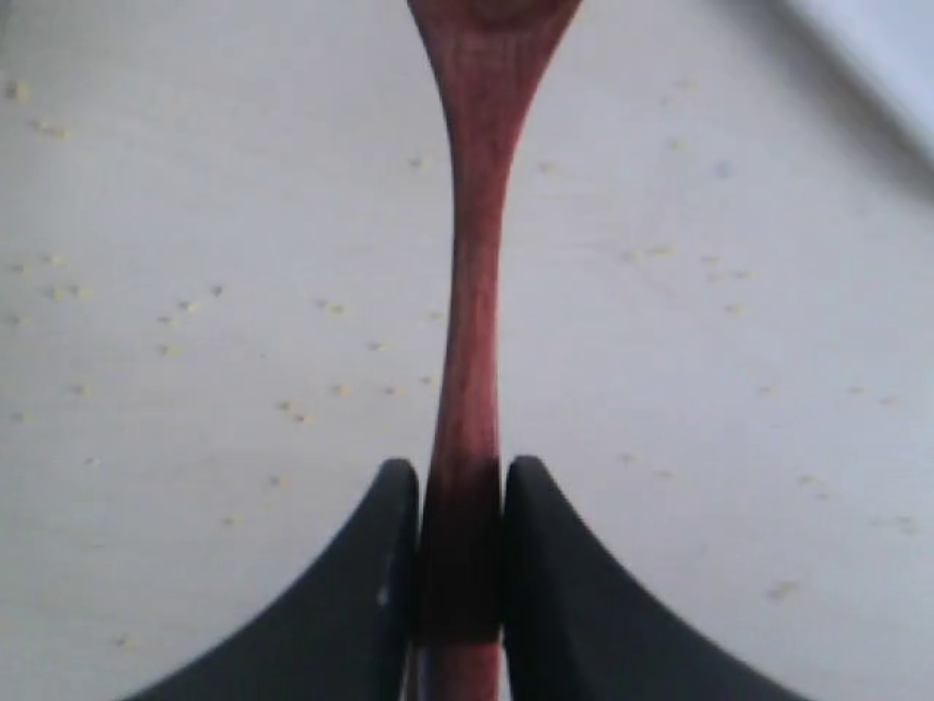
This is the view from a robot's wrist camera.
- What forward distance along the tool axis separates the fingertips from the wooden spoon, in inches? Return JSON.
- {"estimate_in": 0.4}
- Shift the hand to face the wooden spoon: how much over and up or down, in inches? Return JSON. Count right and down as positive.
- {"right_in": 0.2, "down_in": -2.8}
